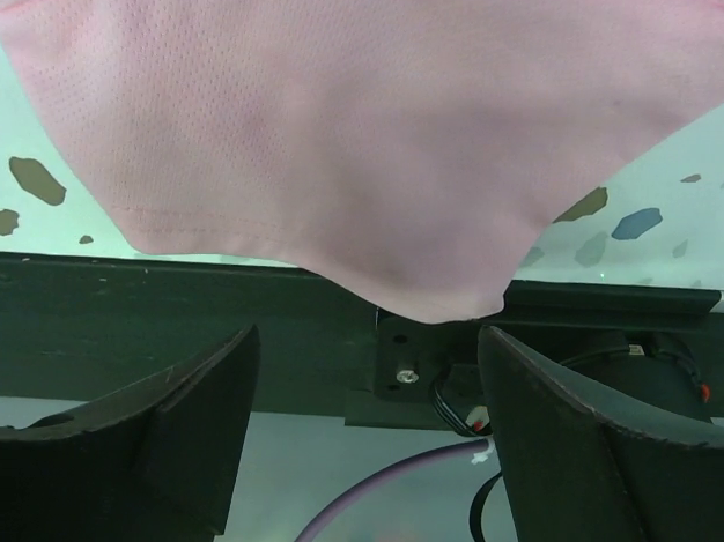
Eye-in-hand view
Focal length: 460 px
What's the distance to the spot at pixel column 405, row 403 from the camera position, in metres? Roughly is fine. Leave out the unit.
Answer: 0.24
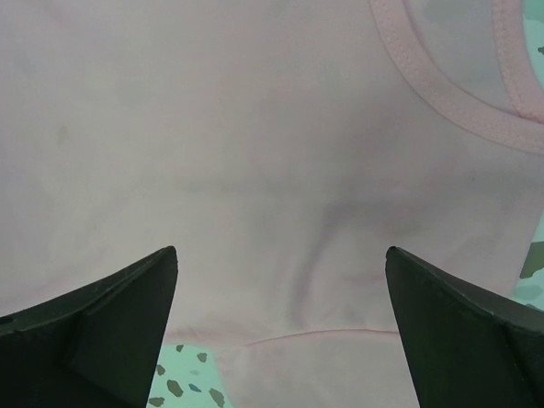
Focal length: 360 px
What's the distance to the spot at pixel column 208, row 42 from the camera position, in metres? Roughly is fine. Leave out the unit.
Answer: 0.20
